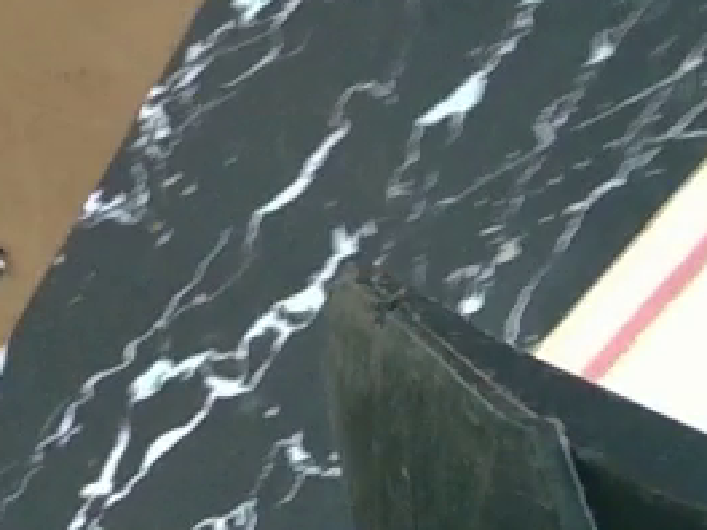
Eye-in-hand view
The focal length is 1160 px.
Between the spot at pixel <673, 365> and the spot at pixel <121, 421>, what's closest to the camera? -> spot at pixel <673, 365>
How do the spot at pixel <386, 333> and the spot at pixel <453, 97> compare, which is closer to the camera? -> spot at pixel <386, 333>
Please tell me the depth of the spot at pixel <625, 140> as seen from the camera. (in millimetres) -> 432
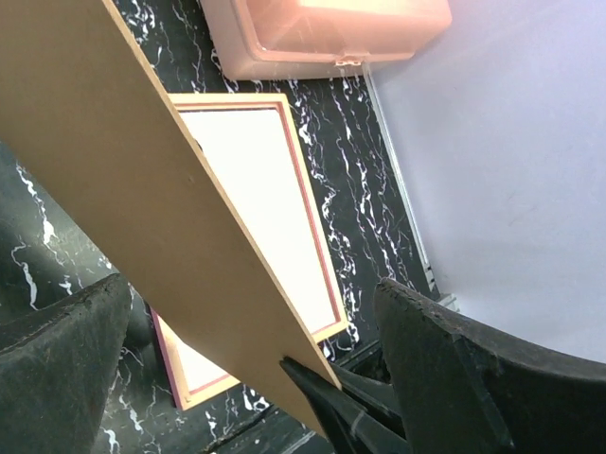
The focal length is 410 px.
Between the spot at pixel <325, 205> and the spot at pixel <62, 374>, what's closest to the camera? -> spot at pixel <62, 374>
How do the spot at pixel <133, 368> and the spot at pixel <468, 164> compare, which is closer to the camera? -> spot at pixel <133, 368>
Please tell me the depth of the spot at pixel <576, 81> as seen from the camera. (in millimetres) -> 749
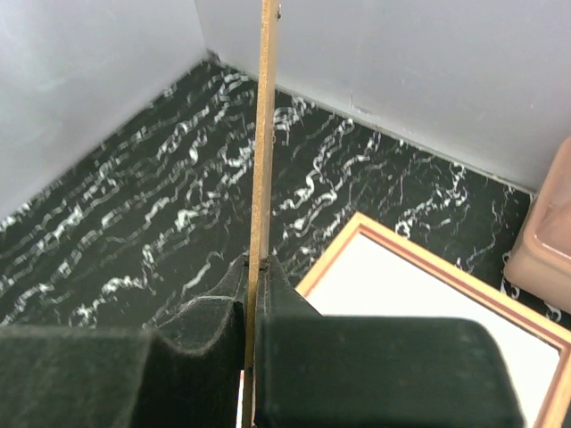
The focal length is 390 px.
How do the spot at pixel <559, 101> and the spot at pixel <296, 73> compare, which is closer to the camera? -> spot at pixel <559, 101>
Please tell me the depth of the spot at pixel <515, 152> as seen from the camera. (in millimetres) -> 621
